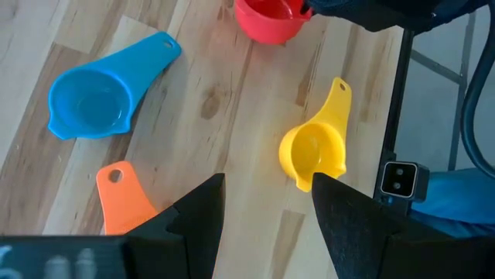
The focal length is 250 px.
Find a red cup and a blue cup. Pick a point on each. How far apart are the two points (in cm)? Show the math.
Red cup: at (275, 25), depth ≈ 23.8 cm
Blue cup: at (98, 90), depth ≈ 22.3 cm
Difference across the image ≈ 17.3 cm
Depth difference = 23.8 - 22.3 = 1.5 cm
Total distance = √(difference across the image² + depth difference²) = √(17.3² + 1.5²) = 17.4 cm
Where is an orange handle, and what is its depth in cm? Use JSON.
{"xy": [129, 210], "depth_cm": 19.6}
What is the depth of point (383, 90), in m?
0.36
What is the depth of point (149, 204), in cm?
20.1
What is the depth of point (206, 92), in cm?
27.2
